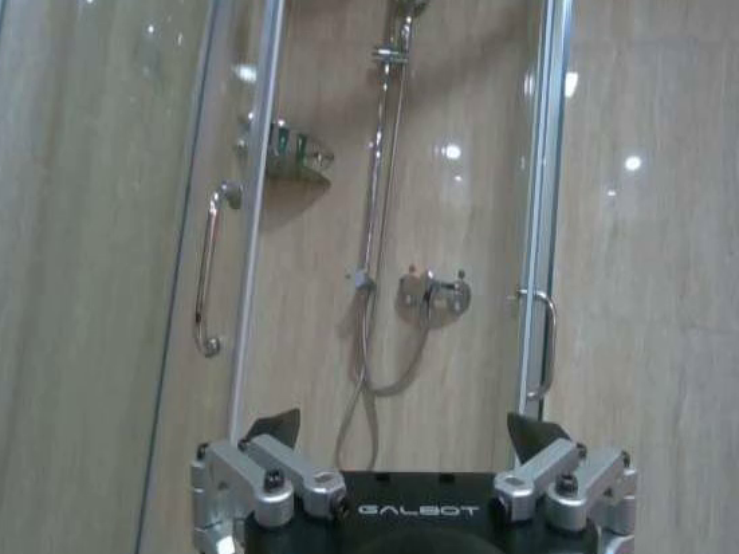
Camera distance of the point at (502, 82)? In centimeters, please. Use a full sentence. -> Relative to the camera, the point at (502, 82) sits at a depth of 120.7 cm.
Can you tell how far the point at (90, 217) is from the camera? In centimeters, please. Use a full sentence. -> The range from the camera to the point at (90, 217) is 77.4 cm.
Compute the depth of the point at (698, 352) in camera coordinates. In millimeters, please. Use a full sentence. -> The z-distance from the camera to the point at (698, 352) is 1013 mm.
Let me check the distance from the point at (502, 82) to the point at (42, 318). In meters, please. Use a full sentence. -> The distance of the point at (502, 82) from the point at (42, 318) is about 1.119 m.
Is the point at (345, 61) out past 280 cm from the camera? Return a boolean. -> False
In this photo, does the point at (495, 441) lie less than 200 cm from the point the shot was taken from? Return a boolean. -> True
